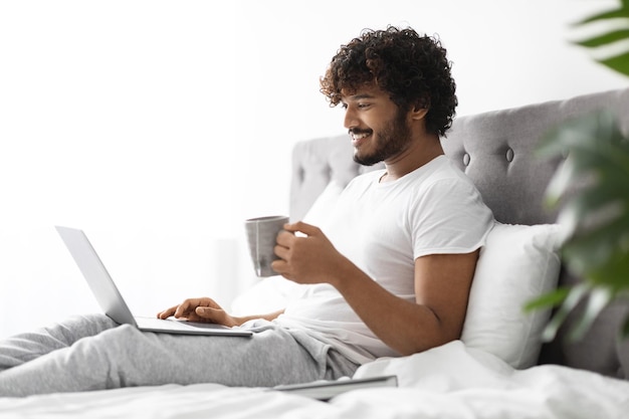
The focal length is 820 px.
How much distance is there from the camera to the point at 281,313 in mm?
2068

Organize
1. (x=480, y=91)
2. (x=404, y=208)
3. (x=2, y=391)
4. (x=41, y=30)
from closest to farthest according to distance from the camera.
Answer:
(x=2, y=391) < (x=404, y=208) < (x=480, y=91) < (x=41, y=30)

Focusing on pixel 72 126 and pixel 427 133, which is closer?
pixel 427 133

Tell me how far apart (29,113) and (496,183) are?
209 centimetres

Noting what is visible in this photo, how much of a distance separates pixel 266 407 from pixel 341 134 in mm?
1516

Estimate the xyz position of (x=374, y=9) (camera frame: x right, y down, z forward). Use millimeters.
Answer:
(186, -622, 2555)

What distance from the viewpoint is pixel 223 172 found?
3414mm

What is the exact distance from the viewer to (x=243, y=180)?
3.34m

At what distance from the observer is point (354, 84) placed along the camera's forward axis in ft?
6.46

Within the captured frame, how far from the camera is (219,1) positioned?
11.0 ft

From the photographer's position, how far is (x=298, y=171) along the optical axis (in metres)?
2.71

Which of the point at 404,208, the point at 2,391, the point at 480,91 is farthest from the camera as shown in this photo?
the point at 480,91

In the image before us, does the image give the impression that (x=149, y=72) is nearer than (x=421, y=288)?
No

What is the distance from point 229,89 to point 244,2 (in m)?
0.35

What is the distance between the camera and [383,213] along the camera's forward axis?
5.98 feet

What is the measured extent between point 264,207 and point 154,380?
1774 millimetres

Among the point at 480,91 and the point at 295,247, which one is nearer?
the point at 295,247

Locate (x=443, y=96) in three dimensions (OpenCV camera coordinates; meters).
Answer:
(0.31, -0.27, 1.97)

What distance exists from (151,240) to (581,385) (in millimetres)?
2335

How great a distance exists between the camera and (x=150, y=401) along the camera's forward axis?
4.21 ft

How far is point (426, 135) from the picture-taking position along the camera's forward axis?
194 centimetres

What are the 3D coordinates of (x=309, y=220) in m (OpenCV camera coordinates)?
(-0.01, 0.03, 2.25)

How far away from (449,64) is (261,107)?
1135 mm
